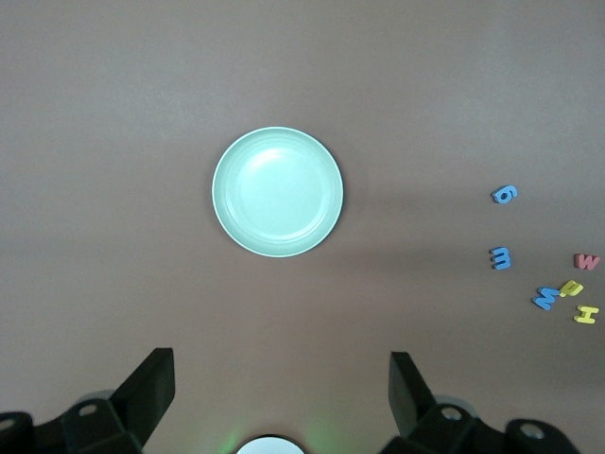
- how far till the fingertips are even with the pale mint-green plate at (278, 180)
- 422mm
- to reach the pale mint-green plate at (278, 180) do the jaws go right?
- no
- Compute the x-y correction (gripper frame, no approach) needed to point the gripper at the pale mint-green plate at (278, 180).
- left by 33mm, up by 105mm
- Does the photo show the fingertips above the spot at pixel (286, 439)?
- yes
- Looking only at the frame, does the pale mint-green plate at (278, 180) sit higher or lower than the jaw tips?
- higher
